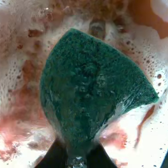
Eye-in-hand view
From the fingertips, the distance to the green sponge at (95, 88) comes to 1.6 inches.
